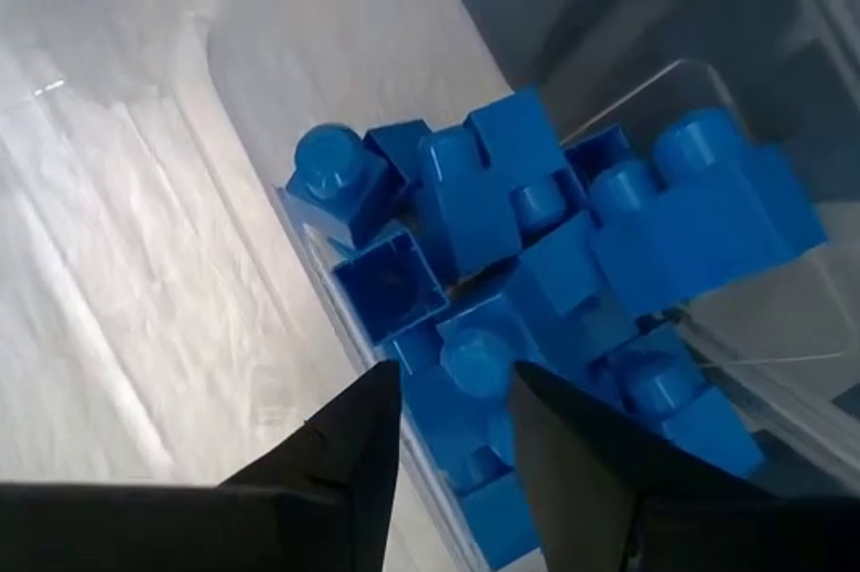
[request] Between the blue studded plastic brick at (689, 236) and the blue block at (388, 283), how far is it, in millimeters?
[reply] It's about 107 mm.
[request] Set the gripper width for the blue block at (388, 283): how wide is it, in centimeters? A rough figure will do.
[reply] It's about 3 cm across.
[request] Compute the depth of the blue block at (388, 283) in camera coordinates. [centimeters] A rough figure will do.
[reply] The depth is 19 cm.
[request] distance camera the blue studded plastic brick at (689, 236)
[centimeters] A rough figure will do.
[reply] Maybe 18 cm.
